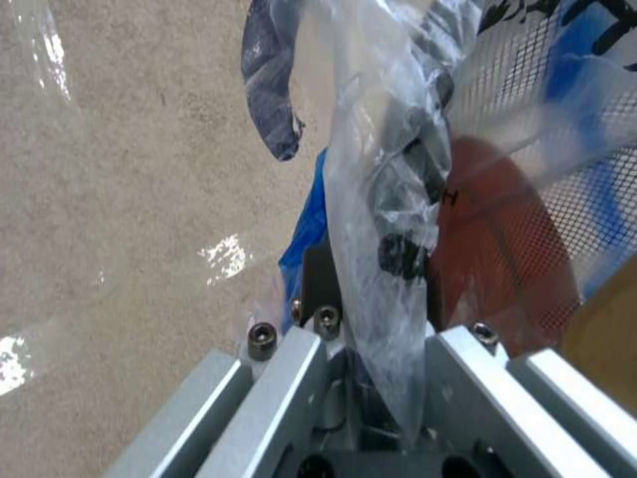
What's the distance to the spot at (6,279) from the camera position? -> 34.9 cm.
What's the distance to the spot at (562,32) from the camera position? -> 14.6 cm.
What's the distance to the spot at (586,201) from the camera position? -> 18.4 cm.
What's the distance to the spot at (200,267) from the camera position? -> 44.3 cm.
